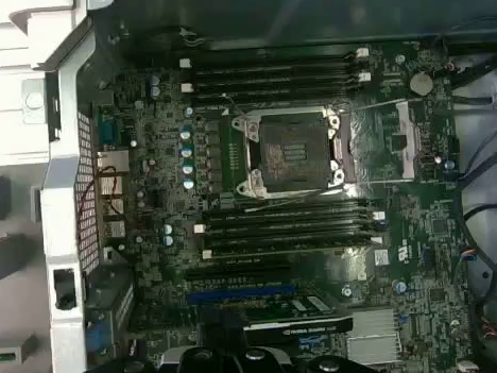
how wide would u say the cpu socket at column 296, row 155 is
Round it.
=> Approximately 9 cm.
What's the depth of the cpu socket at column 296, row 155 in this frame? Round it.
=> Looks like 36 cm.
